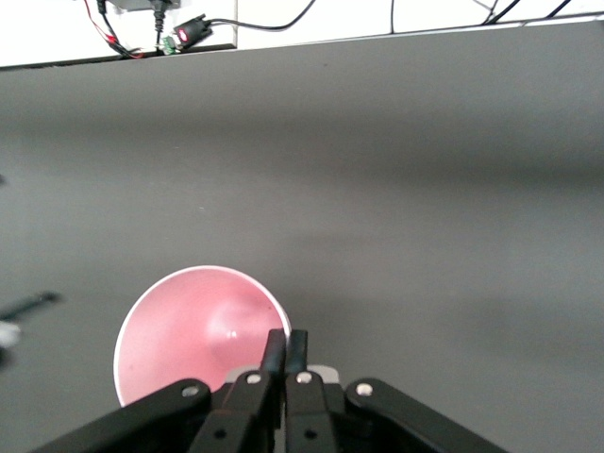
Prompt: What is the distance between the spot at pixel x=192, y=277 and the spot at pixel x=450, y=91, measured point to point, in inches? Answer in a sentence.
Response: The Euclidean distance from the spot at pixel x=192, y=277 to the spot at pixel x=450, y=91 measures 17 inches.

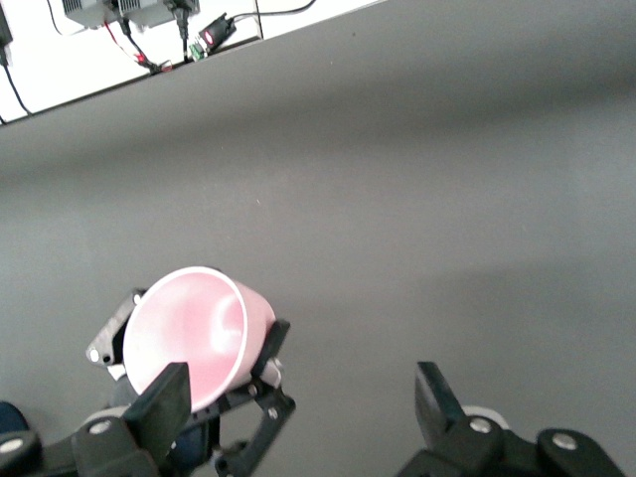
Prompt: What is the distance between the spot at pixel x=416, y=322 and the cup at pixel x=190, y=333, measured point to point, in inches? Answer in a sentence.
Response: The Euclidean distance from the spot at pixel x=416, y=322 to the cup at pixel x=190, y=333 measures 15 inches.

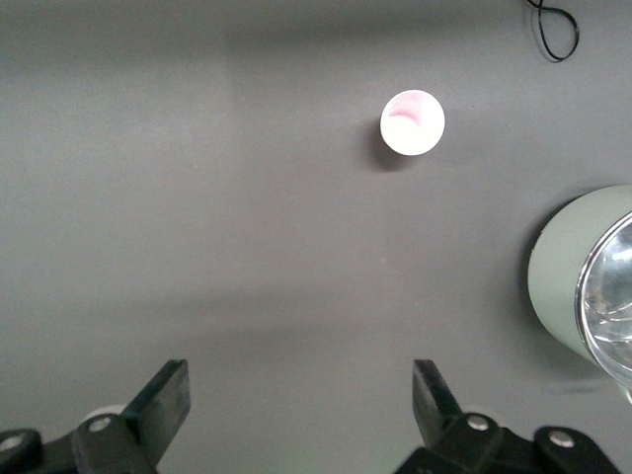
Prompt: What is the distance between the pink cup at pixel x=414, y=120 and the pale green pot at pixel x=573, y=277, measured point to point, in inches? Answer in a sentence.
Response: The Euclidean distance from the pink cup at pixel x=414, y=120 to the pale green pot at pixel x=573, y=277 measures 11 inches.

